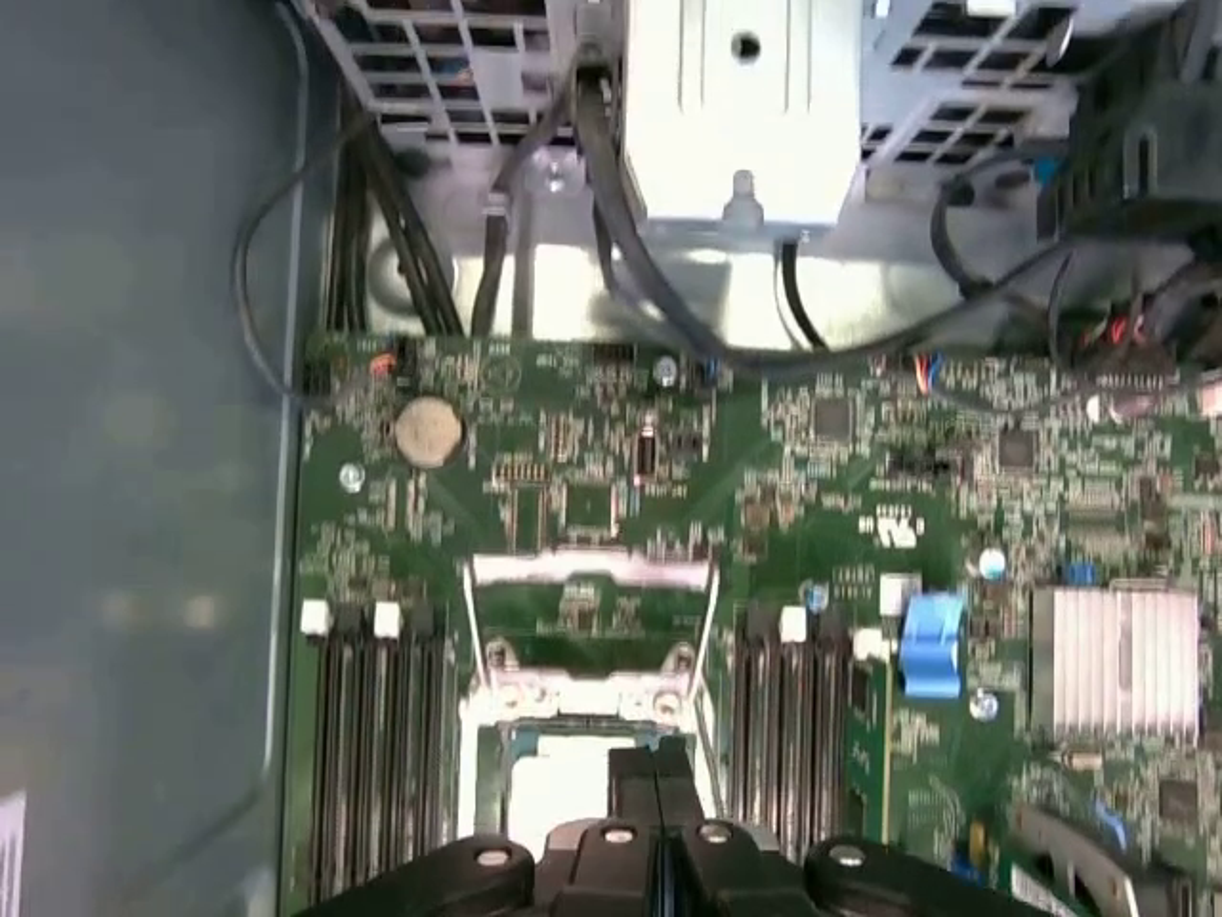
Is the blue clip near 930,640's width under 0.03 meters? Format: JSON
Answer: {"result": true}
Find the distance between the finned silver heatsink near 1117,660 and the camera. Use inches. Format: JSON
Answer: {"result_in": 8.8}
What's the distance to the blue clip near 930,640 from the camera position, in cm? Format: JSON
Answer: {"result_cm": 22.7}
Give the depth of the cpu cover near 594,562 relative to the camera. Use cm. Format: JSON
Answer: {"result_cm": 22.4}
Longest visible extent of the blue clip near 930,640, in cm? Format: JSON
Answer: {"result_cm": 3.2}
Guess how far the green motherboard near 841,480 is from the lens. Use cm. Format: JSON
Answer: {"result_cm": 23.3}
